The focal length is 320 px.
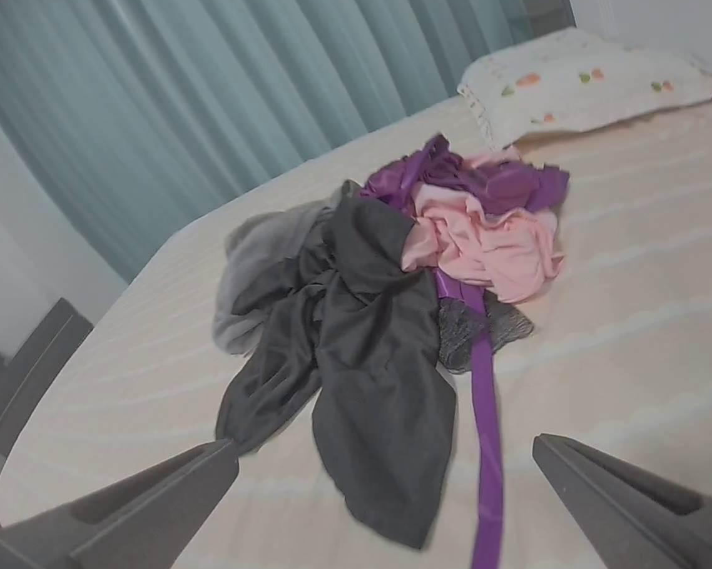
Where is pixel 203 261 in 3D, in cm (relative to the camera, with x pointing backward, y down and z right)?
(-90.0, -6.8, -44.4)

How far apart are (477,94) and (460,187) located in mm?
576

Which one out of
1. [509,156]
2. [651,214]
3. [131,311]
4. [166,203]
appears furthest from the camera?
[166,203]

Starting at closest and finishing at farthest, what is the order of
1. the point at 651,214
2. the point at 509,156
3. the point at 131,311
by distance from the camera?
the point at 651,214 → the point at 509,156 → the point at 131,311

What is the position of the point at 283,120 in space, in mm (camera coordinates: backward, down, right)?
(-1458, -788, -357)

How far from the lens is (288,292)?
39.7 cm

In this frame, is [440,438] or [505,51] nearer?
[440,438]

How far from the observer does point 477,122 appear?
0.689 meters

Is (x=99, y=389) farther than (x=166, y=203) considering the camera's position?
No

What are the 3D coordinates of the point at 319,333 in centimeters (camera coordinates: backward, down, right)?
(-35.5, 5.4, -4.1)

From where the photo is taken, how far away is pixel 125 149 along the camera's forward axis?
65.27 inches

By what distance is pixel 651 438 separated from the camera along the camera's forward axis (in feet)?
0.480

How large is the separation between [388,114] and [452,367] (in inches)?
54.83

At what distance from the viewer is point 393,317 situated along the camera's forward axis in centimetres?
33.0

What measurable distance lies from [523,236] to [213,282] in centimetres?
66.0

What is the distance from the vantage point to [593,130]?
42.6cm

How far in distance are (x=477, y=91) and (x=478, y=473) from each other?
33.34 inches

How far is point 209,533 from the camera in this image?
25.3 centimetres

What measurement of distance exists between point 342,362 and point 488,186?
0.226 meters

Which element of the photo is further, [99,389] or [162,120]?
[162,120]

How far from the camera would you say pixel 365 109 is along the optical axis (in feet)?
4.499

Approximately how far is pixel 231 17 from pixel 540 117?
1.434m

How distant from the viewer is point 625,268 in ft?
0.791
